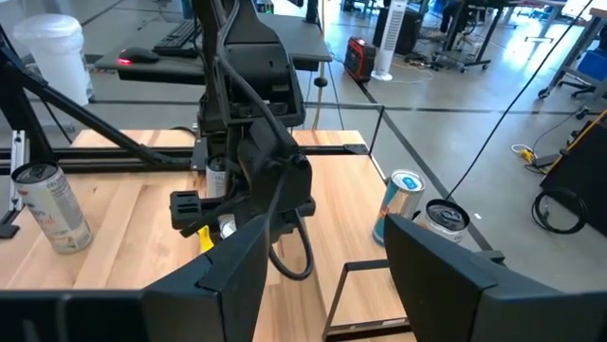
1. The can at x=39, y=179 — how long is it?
0.160 m
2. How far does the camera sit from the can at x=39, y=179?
0.425 m
